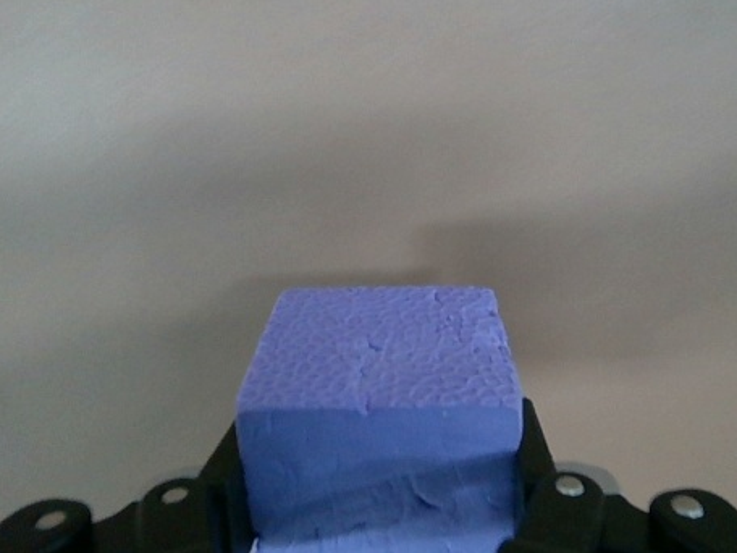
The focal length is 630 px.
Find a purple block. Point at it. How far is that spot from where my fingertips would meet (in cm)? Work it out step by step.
Where the fingertips would meet: pixel (389, 424), depth: about 16.4 cm
Purple block: pixel (379, 405), depth: about 12.5 cm
Ahead = object depth - fingertip depth = 12.5 - 16.4 = -3.9 cm
Right of the fingertips: about 0.0 cm
Down from the fingertips: about -1.8 cm
Total distance = sqrt(ahead^2 + right^2 + down^2) = sqrt((-3.9)^2 + 0.0^2 + (-1.8)^2) = 4.3 cm
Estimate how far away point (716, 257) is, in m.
0.23
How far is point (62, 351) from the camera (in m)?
0.25
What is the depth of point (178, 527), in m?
0.10
